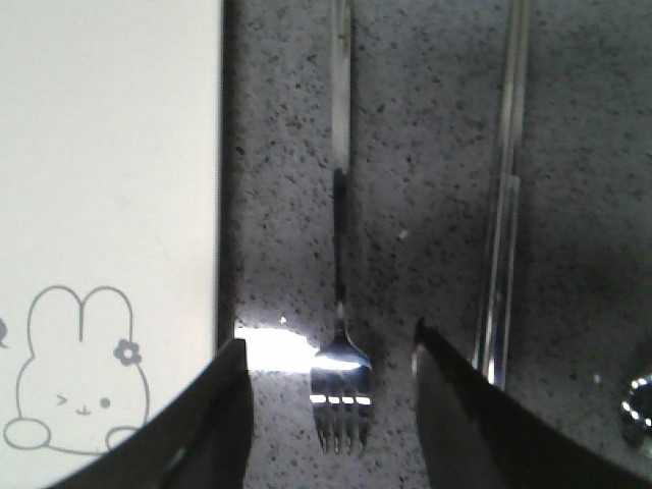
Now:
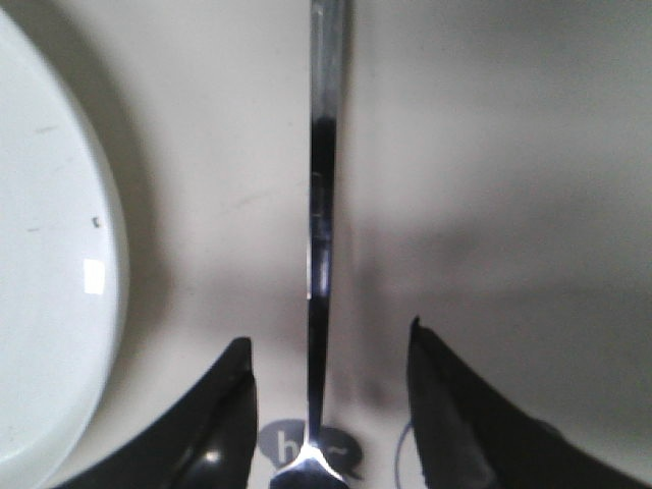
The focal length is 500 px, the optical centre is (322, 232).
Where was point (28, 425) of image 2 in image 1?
out of view
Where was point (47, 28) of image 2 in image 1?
out of view
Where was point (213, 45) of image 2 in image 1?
out of view
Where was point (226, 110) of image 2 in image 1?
out of view
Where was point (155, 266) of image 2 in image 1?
out of view
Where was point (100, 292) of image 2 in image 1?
out of view
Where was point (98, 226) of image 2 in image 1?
out of view
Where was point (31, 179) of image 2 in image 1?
out of view
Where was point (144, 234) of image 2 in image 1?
out of view
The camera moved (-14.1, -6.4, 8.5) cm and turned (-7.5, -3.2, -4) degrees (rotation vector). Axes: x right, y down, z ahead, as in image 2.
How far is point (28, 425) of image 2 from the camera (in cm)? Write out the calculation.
Same point in image 1: out of view, so can't triangulate
Estimated depth ≈ 16.2 cm
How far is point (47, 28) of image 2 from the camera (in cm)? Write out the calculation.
Same point in image 1: out of view, so can't triangulate
Estimated depth ≈ 14.4 cm
